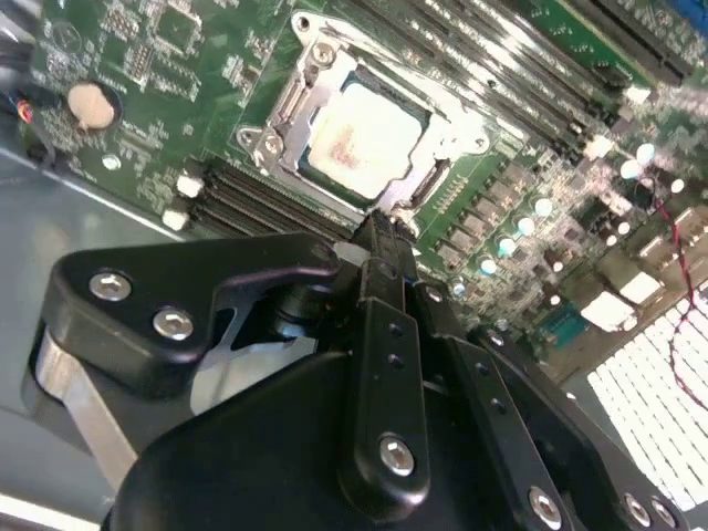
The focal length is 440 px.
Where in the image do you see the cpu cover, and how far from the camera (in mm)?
[448,126], 197 mm

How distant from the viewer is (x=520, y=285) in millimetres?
247

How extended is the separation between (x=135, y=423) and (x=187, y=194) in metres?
0.16

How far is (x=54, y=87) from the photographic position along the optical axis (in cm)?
19.7

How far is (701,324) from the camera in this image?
0.632 ft

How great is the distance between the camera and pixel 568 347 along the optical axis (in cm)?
24.8

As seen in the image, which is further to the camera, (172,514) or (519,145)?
(519,145)

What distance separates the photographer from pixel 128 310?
0.221 ft

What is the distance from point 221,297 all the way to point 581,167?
173 mm

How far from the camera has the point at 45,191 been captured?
202 mm

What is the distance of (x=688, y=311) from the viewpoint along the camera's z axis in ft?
0.66

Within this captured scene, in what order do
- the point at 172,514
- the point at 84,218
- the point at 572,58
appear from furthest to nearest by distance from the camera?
the point at 84,218, the point at 572,58, the point at 172,514

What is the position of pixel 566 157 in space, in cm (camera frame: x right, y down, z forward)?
(9.7, -4.8, 19.6)

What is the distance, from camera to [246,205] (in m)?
0.22

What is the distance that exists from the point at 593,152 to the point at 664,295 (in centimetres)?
8.4

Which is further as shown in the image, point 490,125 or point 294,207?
point 294,207

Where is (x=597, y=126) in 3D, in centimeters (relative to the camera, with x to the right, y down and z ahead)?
(10.5, -5.9, 18.6)

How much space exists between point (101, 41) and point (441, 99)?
0.15 m
